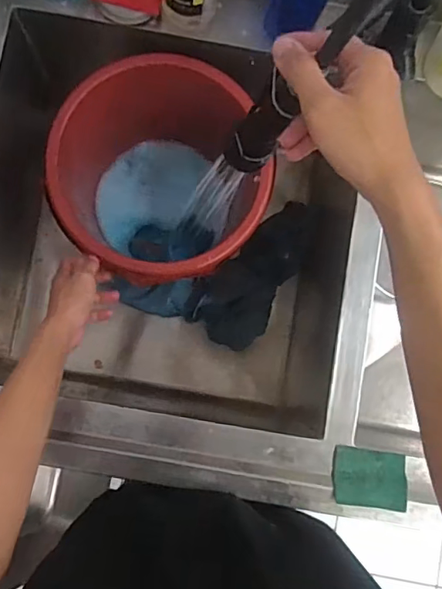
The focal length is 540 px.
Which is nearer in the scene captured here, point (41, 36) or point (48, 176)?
point (48, 176)

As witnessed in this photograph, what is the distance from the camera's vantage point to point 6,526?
0.432 metres

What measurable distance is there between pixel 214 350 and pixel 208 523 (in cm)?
48.1

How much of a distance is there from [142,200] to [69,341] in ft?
1.350

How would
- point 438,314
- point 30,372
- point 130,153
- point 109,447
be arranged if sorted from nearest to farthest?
point 438,314 < point 30,372 < point 109,447 < point 130,153

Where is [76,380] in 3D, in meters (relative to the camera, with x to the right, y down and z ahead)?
(-0.256, 0.152, 0.938)

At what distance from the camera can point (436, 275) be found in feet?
1.163

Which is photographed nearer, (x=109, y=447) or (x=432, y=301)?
(x=432, y=301)

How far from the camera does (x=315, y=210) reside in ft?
3.144

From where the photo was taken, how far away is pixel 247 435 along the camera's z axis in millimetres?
675

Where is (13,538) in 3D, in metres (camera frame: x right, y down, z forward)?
(-0.169, 0.199, 0.430)

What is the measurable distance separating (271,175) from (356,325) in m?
0.234

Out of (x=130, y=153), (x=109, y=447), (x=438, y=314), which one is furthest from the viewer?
(x=130, y=153)

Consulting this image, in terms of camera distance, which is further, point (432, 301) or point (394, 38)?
point (394, 38)

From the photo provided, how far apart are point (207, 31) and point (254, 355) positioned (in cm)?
53.4

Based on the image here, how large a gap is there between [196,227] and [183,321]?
0.170m

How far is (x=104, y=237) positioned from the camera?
922 mm

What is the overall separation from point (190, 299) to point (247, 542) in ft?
1.666

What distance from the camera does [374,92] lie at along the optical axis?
0.365 m

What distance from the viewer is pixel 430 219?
358 mm

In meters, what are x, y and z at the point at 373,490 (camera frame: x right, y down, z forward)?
(0.186, 0.240, 0.663)

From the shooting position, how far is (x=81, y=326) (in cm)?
62.0

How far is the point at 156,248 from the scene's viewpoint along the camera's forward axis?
3.143 feet
